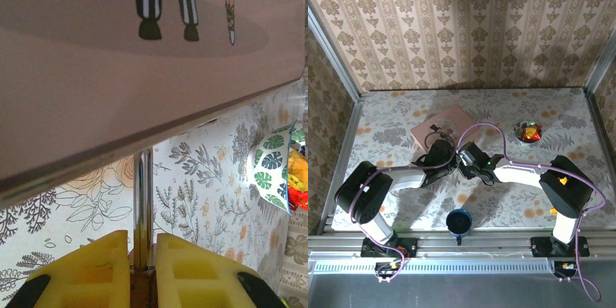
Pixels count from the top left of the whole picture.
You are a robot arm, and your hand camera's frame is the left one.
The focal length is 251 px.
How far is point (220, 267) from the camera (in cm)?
6.6
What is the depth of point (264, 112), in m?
0.384
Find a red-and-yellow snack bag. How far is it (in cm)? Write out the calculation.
Position in the image: (300, 183)
Opposite edges: (304, 157), (304, 210)
Apparent size = 210 - 157 = 53 px
Real size ≈ 7.2 cm
Depth = focal length · real size / apparent size = 251 · 7.2 / 53 = 34.1 cm
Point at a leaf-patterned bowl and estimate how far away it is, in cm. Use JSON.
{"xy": [267, 173], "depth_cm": 29.6}
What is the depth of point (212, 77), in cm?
6.5
